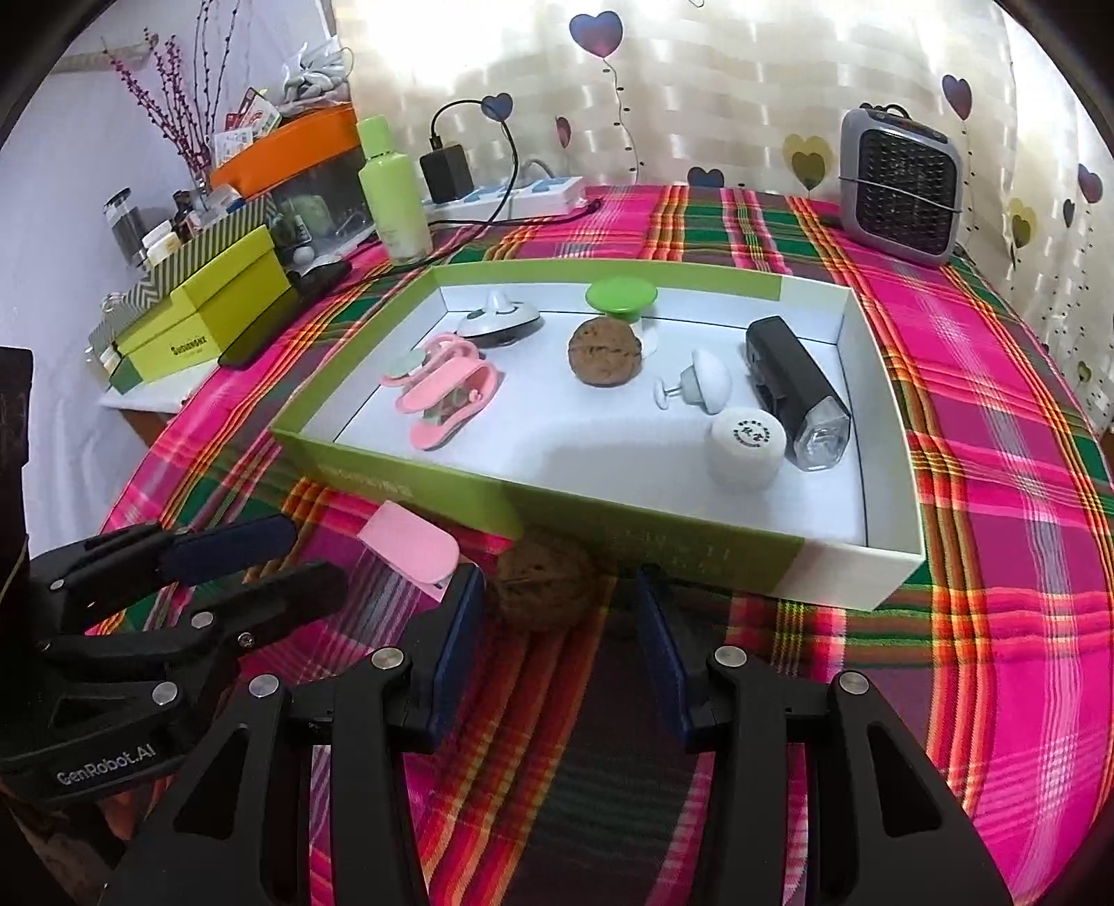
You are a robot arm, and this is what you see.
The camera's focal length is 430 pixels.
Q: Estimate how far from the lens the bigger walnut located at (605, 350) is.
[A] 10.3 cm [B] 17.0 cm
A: B
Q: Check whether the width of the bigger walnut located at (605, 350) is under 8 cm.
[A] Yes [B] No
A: A
